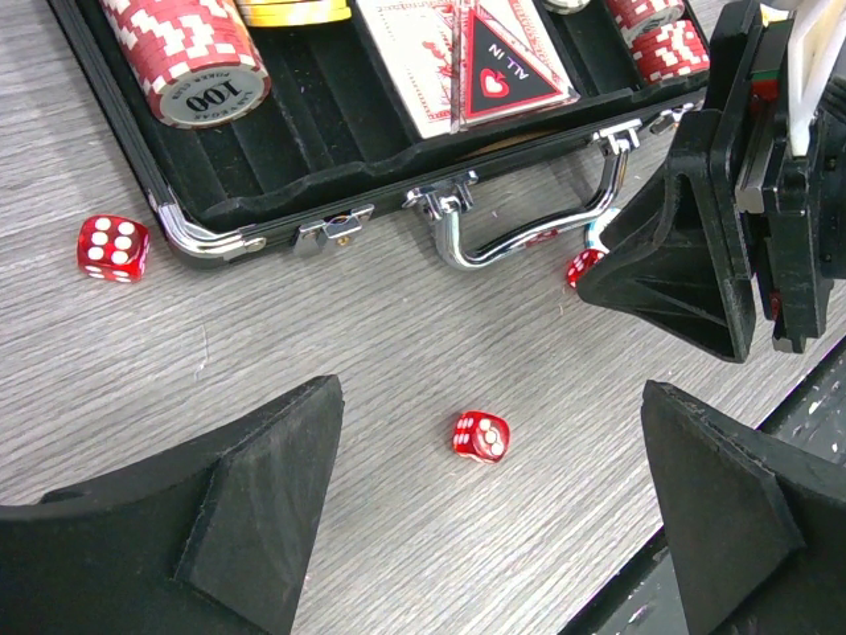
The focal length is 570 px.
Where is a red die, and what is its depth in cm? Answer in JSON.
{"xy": [113, 250], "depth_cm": 18.1}
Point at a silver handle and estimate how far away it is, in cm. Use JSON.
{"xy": [443, 199], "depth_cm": 22.6}
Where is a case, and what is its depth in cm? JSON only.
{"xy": [275, 201], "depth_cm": 19.0}
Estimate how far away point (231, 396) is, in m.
0.204
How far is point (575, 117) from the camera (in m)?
0.257
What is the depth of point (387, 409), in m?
0.230
